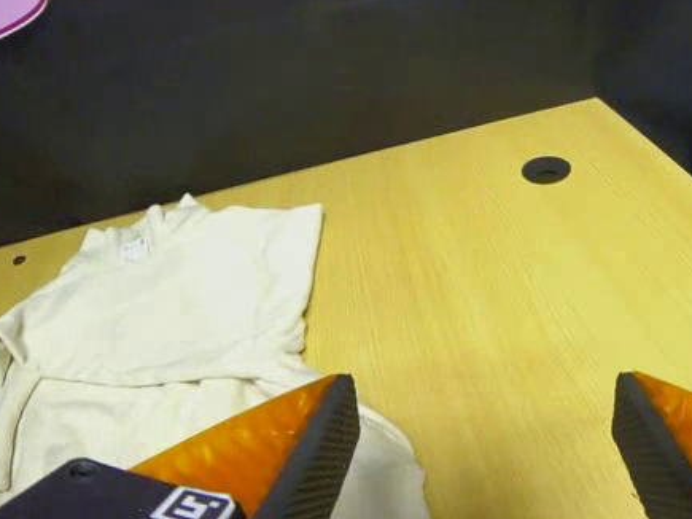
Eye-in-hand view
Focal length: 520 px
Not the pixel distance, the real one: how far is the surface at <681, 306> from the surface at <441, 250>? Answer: 23.4 cm
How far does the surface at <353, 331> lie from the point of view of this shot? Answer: 44.9 cm
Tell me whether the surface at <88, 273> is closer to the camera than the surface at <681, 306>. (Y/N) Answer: N
